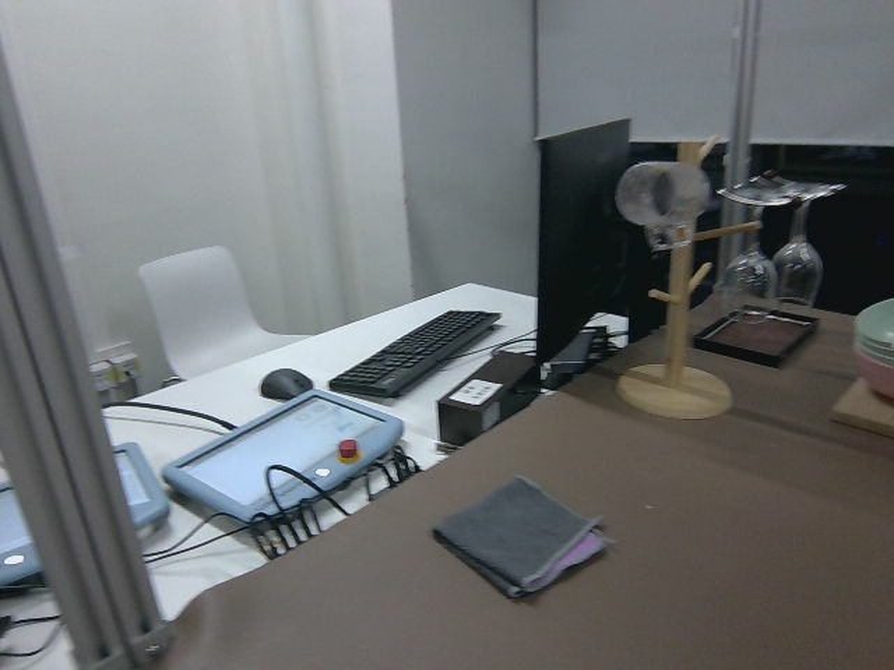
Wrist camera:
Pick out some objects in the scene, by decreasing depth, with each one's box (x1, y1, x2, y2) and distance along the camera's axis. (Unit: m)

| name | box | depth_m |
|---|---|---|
| white chair | [138, 246, 305, 378] | 2.177 |
| black keyboard | [328, 310, 500, 398] | 1.262 |
| black computer mouse | [260, 368, 313, 401] | 1.155 |
| wine glass | [771, 177, 844, 307] | 1.041 |
| black rectangular tray | [693, 310, 819, 367] | 1.022 |
| wine glass | [721, 207, 778, 322] | 1.016 |
| black monitor | [536, 120, 644, 364] | 1.010 |
| wooden mug tree | [617, 138, 760, 419] | 0.885 |
| clear glass mug | [616, 162, 710, 250] | 0.750 |
| gray folded cloth | [433, 476, 603, 597] | 0.604 |

